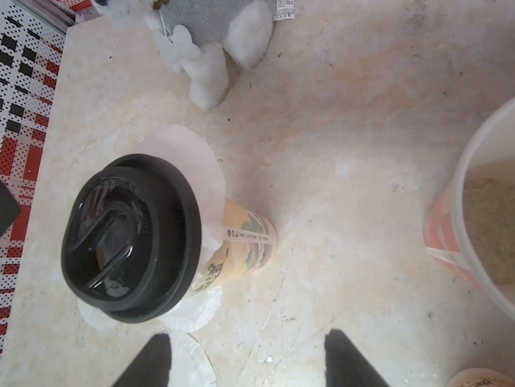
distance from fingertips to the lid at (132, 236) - 80 millimeters
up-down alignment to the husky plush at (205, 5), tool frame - up 130 millimeters
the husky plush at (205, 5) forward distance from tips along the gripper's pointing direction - 259 millimeters
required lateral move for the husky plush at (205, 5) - left
